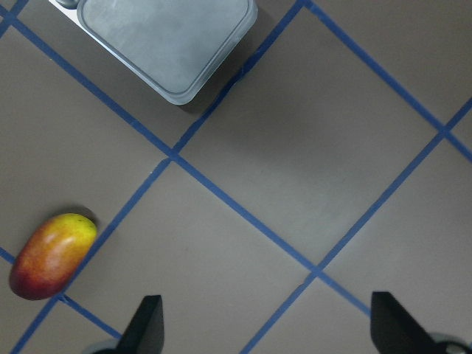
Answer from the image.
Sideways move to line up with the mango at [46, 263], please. Left 228 mm
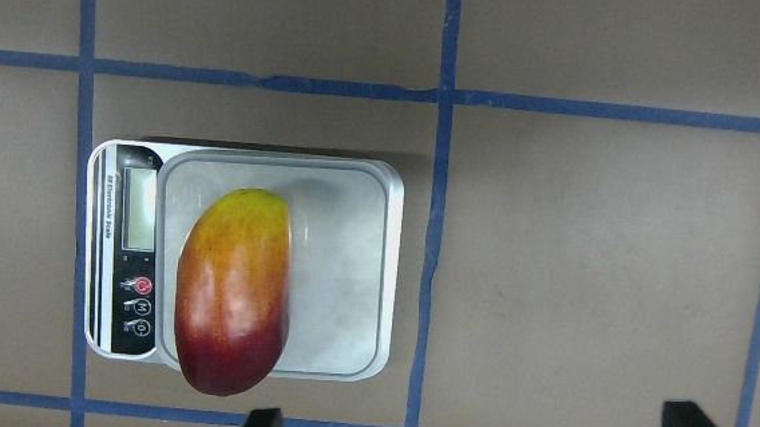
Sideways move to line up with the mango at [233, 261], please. Left 113 mm
